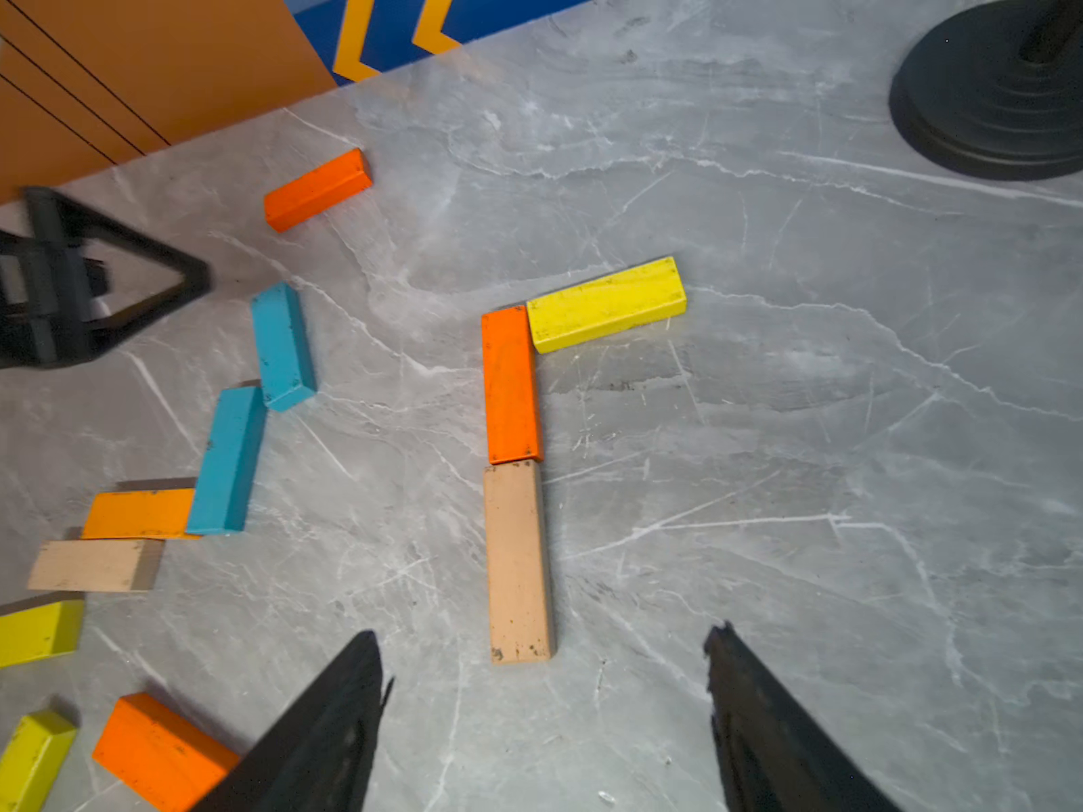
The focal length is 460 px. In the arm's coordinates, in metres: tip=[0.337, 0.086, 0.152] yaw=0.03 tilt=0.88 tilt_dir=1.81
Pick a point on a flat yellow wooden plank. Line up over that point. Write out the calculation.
Flat yellow wooden plank: at (605, 304)
Going straight down, the gripper lands at: (621, 623)
Error right in the picture: about 0.002 m
Error up in the picture: about 0.159 m
Picture right, in the arm's axes = (cos(yaw), sin(yaw)) = (cos(0.03), sin(0.03)) = (1.000, 0.030)
Picture up, in the arm's axes = (-sin(yaw), cos(yaw)) = (-0.030, 1.000)
Move = error right * picture right + error up * picture up = 0.002 * (1.000, 0.030) + 0.159 * (-0.030, 1.000) = (-0.003, 0.159) m
Target = tip + move = (0.337, 0.086) + (-0.003, 0.159) = (0.334, 0.245) m
Distance to move = sqrt((-0.003)^2 + 0.159^2) = 0.159 m
Lined up before moving (within 0.02 m)? 0.159 >= 0.02, so no
